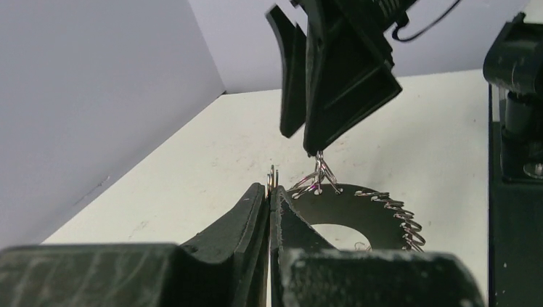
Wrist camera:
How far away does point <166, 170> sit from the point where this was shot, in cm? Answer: 68.3 cm
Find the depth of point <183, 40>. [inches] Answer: 35.5 in
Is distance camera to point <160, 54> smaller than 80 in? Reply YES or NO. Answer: YES
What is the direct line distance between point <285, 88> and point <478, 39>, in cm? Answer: 54.6 cm
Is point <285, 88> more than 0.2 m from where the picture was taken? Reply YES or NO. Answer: YES
